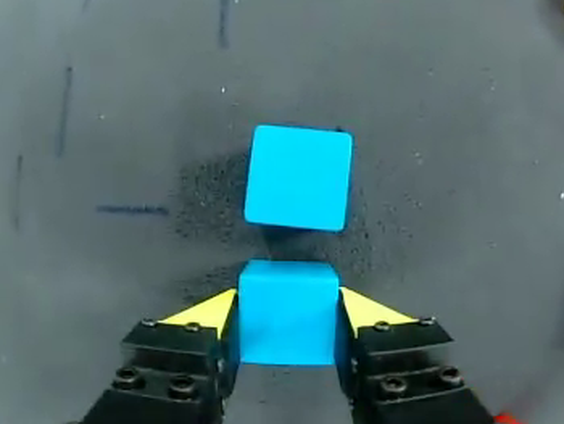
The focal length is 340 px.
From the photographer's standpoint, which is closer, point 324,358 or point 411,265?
point 324,358

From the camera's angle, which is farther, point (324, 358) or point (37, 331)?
point (37, 331)

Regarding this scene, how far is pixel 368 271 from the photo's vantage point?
128mm

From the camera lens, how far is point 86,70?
0.14 m

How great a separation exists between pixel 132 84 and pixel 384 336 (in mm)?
140

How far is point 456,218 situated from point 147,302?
13.3 cm

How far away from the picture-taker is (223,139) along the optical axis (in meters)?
0.13

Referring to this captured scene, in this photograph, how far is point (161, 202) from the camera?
13.4cm

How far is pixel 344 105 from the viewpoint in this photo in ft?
0.42

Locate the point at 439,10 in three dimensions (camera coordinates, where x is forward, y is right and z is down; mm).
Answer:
(125, 74, -91)

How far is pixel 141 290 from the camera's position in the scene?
0.13m

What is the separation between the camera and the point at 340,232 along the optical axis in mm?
129

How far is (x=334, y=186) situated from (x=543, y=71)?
0.430ft

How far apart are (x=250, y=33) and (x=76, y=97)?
0.09m

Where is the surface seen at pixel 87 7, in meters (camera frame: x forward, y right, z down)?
(0.138, -0.108, -0.107)

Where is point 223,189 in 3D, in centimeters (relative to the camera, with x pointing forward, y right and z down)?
(13.2, -2.3, -0.9)

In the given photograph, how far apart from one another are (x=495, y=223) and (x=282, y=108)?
102 mm

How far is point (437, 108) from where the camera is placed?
126 millimetres

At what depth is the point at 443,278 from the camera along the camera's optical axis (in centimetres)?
12.5

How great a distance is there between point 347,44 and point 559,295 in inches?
6.20

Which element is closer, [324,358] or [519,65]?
[324,358]
